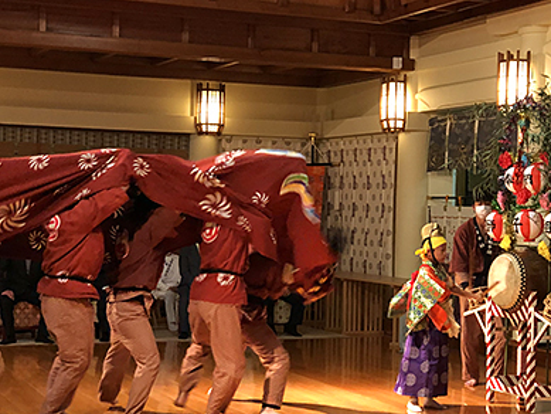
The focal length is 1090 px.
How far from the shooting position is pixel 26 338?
1244cm

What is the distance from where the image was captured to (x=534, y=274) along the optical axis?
329 inches

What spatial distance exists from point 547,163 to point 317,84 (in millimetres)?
6970

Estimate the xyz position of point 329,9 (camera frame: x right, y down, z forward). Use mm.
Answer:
(584, -2136, 11853)

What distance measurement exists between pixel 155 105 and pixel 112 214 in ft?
22.4

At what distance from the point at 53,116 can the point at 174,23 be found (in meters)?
2.74

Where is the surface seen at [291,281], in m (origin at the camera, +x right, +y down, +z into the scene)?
(0.11, 0.54, 7.83)

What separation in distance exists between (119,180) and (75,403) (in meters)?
2.05

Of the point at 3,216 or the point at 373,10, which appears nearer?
the point at 3,216

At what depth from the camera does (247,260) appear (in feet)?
24.9

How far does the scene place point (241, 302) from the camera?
746 centimetres

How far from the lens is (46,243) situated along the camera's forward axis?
7.92 meters

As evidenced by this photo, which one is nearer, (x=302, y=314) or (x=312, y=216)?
(x=312, y=216)

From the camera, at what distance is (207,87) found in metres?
14.3

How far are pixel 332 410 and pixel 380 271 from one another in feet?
18.4

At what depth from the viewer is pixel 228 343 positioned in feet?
24.4

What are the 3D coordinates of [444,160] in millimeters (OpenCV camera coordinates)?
(1940, -531, 12494)

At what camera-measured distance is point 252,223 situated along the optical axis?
7546mm

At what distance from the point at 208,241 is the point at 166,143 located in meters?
7.34

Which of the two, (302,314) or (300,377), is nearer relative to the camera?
(300,377)

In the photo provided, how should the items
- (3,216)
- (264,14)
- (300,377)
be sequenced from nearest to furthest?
1. (3,216)
2. (300,377)
3. (264,14)

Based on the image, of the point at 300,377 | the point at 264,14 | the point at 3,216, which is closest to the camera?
the point at 3,216

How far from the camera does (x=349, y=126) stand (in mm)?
14308
